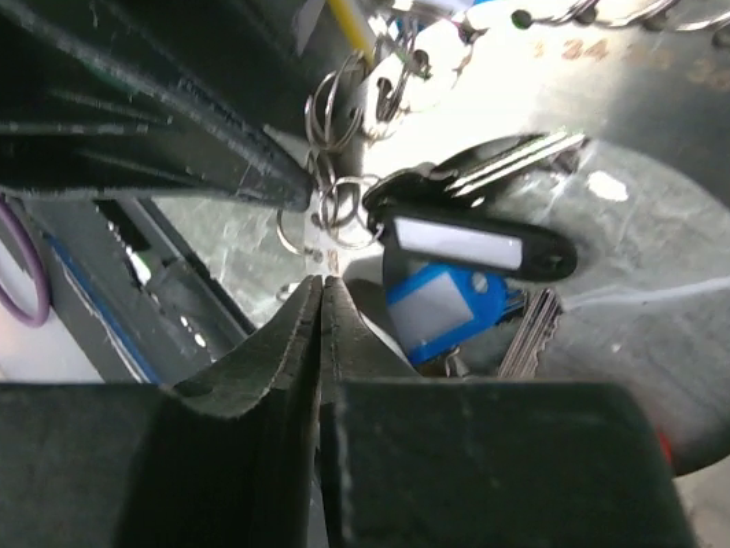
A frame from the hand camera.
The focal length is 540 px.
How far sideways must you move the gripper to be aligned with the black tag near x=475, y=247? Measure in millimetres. About 36 millimetres to the right.
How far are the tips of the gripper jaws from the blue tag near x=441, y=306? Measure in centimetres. roughly 3.3 centimetres
